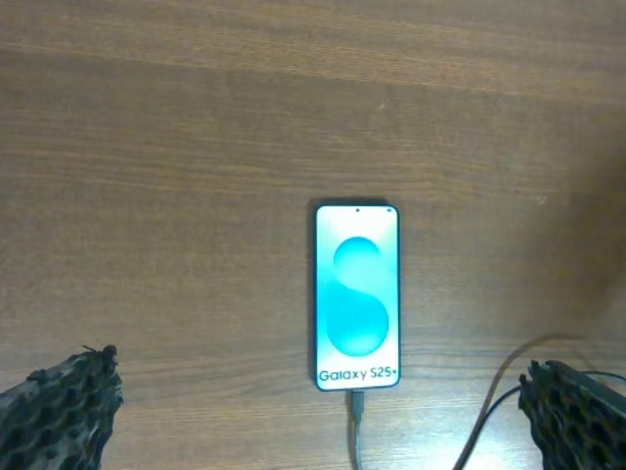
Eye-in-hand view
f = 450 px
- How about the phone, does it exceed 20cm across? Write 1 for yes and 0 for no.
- 0
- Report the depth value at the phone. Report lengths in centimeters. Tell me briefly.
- 39cm or so.
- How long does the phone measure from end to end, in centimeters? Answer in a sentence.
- That's around 16cm.
